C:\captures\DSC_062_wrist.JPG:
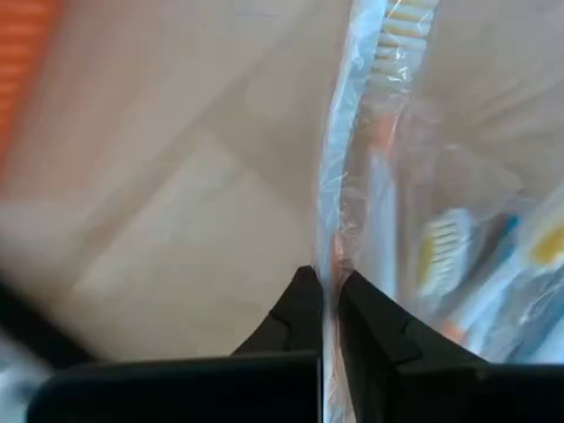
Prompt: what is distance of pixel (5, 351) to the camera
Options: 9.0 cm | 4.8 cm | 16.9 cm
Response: 16.9 cm

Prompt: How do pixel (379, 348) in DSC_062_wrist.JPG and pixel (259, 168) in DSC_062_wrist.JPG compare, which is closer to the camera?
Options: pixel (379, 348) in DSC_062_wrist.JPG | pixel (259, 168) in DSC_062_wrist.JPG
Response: pixel (379, 348) in DSC_062_wrist.JPG

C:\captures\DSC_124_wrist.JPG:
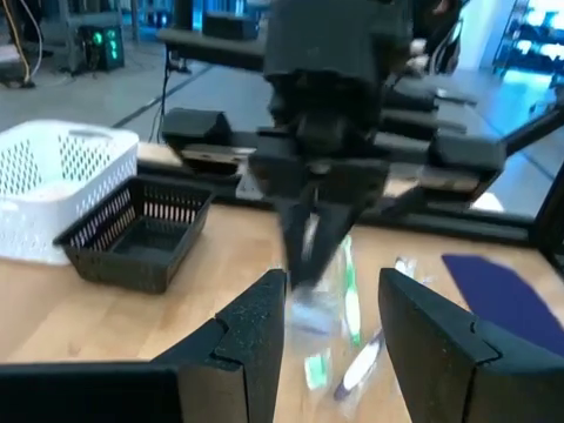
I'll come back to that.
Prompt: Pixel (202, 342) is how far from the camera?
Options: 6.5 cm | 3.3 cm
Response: 6.5 cm

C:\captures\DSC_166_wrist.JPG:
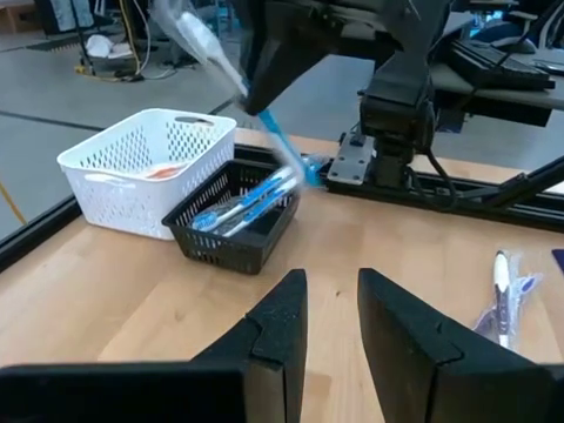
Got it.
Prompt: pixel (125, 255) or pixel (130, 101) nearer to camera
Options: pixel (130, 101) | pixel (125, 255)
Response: pixel (125, 255)

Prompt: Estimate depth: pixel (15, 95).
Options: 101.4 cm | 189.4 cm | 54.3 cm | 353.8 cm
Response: 353.8 cm

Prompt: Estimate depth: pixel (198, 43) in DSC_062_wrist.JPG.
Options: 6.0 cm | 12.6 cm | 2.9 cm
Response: 12.6 cm

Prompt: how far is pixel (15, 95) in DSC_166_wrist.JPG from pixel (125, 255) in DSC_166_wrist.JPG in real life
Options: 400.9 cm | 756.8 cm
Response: 400.9 cm

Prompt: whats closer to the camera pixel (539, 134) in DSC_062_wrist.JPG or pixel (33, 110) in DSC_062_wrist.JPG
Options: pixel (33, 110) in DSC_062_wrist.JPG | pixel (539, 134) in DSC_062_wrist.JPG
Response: pixel (539, 134) in DSC_062_wrist.JPG

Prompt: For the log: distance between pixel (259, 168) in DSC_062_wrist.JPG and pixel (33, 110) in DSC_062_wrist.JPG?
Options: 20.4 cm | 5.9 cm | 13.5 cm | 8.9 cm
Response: 8.9 cm

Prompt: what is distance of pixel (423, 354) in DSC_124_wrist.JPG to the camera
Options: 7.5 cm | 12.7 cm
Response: 7.5 cm

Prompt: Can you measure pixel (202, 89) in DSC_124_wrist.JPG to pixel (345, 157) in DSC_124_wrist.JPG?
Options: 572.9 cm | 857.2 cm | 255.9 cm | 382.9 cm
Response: 382.9 cm

